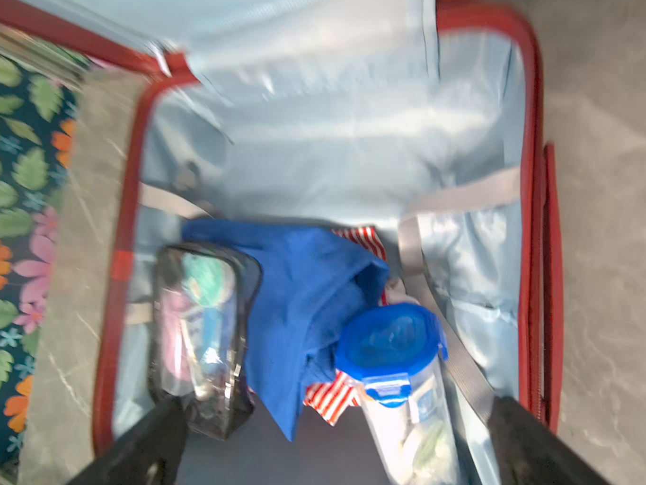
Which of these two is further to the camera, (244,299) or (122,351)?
(122,351)

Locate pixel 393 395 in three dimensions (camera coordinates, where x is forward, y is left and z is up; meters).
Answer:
(0.232, -0.052, -0.103)

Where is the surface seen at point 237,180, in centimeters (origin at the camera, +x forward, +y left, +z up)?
(44.8, 11.7, 8.2)

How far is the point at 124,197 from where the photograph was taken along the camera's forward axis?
0.374m

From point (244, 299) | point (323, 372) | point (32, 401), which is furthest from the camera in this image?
point (32, 401)

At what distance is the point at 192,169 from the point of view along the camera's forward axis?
428mm

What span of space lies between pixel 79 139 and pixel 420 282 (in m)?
0.686

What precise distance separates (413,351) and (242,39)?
300 millimetres

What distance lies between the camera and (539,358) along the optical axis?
0.203m

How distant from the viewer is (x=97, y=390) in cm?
37.0

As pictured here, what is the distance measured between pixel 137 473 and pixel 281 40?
0.950 ft

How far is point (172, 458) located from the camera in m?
0.091

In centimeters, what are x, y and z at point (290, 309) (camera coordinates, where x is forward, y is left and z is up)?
(33.7, 3.2, -6.5)

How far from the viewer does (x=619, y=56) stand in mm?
300

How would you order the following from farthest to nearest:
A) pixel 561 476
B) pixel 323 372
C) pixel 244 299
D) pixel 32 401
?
pixel 32 401
pixel 244 299
pixel 323 372
pixel 561 476

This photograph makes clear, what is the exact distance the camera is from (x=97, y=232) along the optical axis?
0.576 m

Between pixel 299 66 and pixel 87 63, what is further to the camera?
pixel 87 63

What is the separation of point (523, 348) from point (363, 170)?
0.772 feet

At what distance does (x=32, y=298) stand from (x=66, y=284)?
0.484ft

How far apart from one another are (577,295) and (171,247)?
42.4cm

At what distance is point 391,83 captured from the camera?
12.13 inches

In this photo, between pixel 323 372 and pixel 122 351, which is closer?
pixel 323 372

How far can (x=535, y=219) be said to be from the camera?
211mm
